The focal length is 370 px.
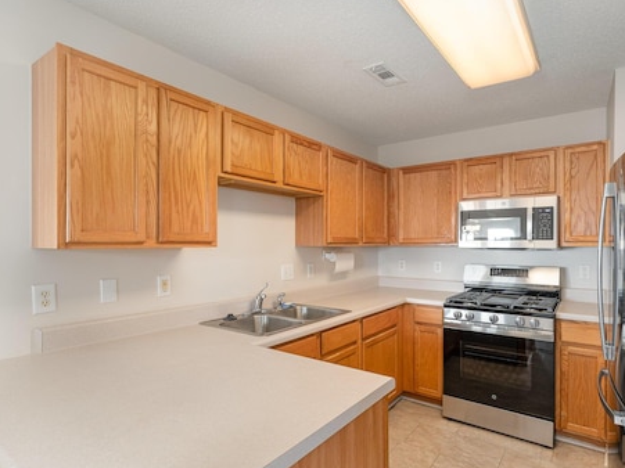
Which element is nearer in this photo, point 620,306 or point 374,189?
point 620,306

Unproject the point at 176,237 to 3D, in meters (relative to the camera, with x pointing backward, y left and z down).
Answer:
(-1.90, 0.65, 0.02)

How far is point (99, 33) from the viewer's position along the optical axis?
194cm

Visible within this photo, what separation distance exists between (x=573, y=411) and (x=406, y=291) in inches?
64.1

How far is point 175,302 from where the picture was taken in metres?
2.21

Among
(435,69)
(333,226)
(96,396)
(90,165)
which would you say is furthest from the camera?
(333,226)

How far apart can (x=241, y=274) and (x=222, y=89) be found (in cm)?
122

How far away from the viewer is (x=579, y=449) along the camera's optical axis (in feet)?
7.41

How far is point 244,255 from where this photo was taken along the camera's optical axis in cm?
261

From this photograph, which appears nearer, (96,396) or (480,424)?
(96,396)

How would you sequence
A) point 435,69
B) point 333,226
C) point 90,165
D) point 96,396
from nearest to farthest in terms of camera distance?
point 96,396
point 90,165
point 435,69
point 333,226

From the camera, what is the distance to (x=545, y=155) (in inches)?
106

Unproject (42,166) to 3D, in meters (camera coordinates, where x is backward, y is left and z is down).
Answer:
(-1.66, 1.10, -0.27)

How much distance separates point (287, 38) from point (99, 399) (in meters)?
1.82

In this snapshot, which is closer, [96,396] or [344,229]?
[96,396]

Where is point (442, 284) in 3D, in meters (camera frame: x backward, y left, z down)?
(-3.50, -1.31, 0.50)

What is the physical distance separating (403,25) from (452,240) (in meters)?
1.89

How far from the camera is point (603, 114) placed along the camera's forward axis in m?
2.72

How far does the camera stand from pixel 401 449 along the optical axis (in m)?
2.39

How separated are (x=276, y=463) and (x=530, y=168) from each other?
2859 mm

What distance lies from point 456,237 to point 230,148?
2047 millimetres

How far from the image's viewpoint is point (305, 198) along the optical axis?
2.95 m

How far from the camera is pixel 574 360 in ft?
7.42
